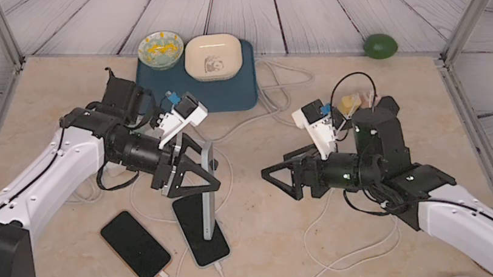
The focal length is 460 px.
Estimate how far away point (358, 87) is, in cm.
117.3
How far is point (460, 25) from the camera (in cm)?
118.1
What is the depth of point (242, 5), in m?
1.157
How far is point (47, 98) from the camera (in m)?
1.151
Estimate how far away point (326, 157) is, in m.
0.731
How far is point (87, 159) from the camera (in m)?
0.587
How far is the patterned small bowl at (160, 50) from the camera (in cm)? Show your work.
Edge pixels: (136, 50), (183, 50)
Physical size ~ 11.9 cm
Size in pixels = 183 - 136 = 47 px
Distance = focal length * physical size / size in pixels = 460 * 11.9 / 47 = 116.5 cm
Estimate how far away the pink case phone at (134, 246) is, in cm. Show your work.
Edge pixels: (108, 219), (161, 272)
Physical size ~ 15.4 cm
Size in pixels = sqrt((161 - 108)**2 + (272 - 219)**2) = 75 px
Distance = focal length * physical size / size in pixels = 460 * 15.4 / 75 = 94.5 cm
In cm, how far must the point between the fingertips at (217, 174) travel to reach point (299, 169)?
13.1
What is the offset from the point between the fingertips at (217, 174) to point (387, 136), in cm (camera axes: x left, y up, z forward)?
-23.5, 7.1, -10.0
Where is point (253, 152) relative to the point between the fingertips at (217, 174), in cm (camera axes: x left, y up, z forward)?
-8.8, -0.5, 30.3
